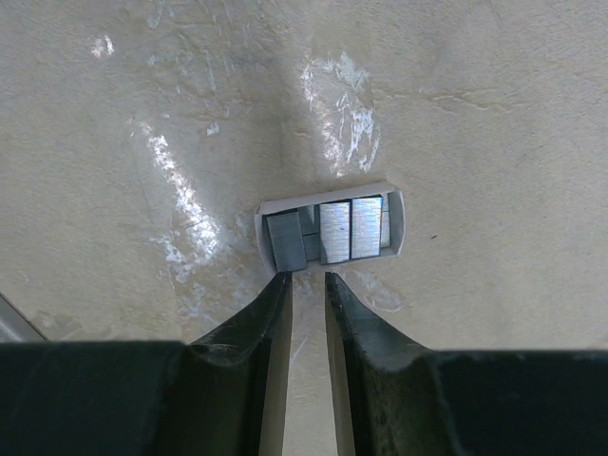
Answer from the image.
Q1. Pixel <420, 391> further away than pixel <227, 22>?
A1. no

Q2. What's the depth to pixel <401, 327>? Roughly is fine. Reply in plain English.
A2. I'd estimate 191 mm.

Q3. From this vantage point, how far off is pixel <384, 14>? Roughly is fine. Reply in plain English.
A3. The depth is 132 mm.

